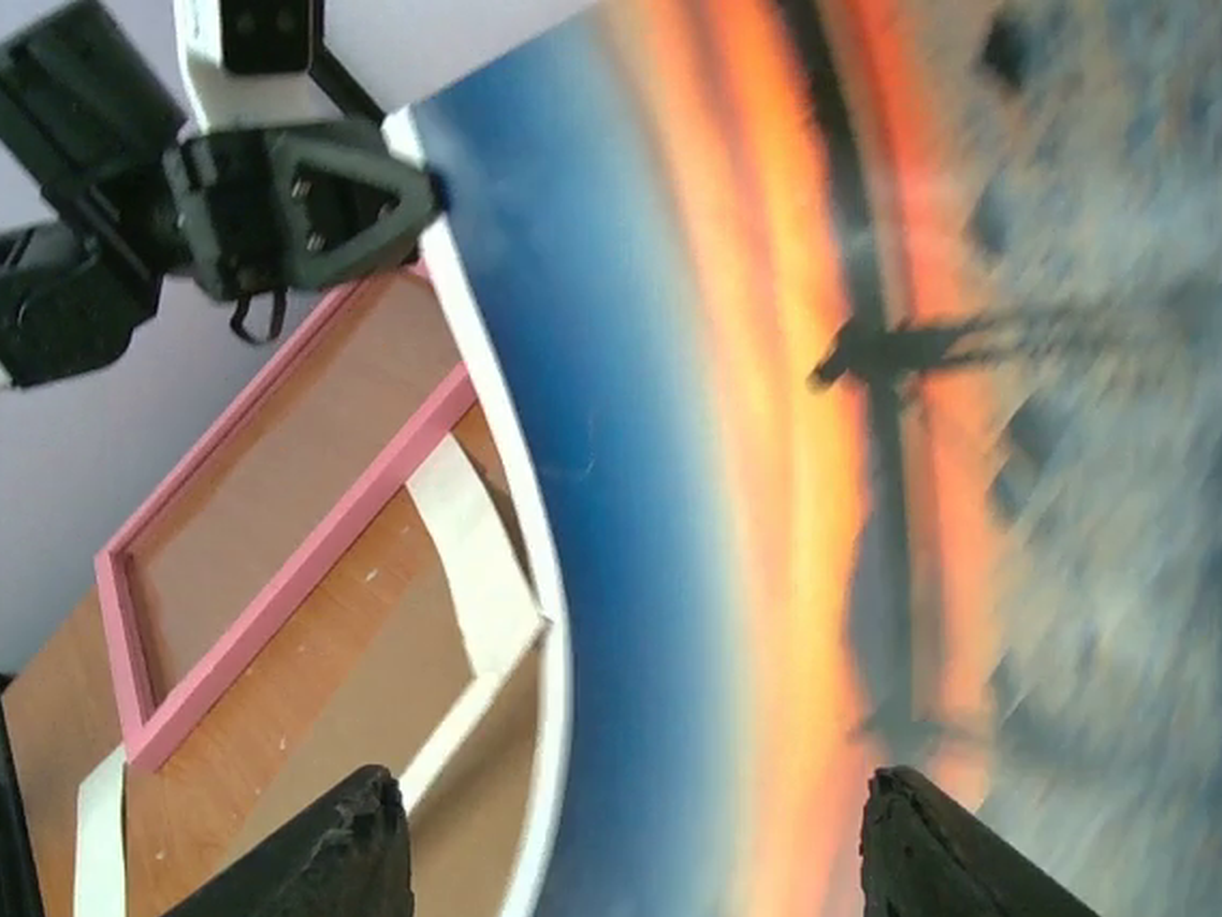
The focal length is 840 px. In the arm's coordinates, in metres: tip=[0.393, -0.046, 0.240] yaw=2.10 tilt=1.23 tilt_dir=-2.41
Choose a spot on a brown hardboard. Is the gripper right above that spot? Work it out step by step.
Brown hardboard: at (381, 714)
Going straight down, the gripper lands: below the picture
Gap right in the picture ~ -0.307 m
Gap up in the picture ~ 0.188 m
Picture right, in the arm's axes = (cos(yaw), sin(yaw)) = (cos(2.10), sin(2.10)) = (-0.505, 0.863)
Picture up, in the arm's axes = (-sin(yaw), cos(yaw)) = (-0.863, -0.505)
Move = gap right * picture right + gap up * picture up = -0.307 * (-0.505, 0.863) + 0.188 * (-0.863, -0.505) = (-0.007, -0.360) m
New position = tip + move = (0.393, -0.046) + (-0.007, -0.360) = (0.386, -0.406) m
Length of the move = sqrt((-0.007)**2 + (-0.360)**2) = 0.360 m
Lined up (within 0.02 m)? 0.360 >= 0.02, so no
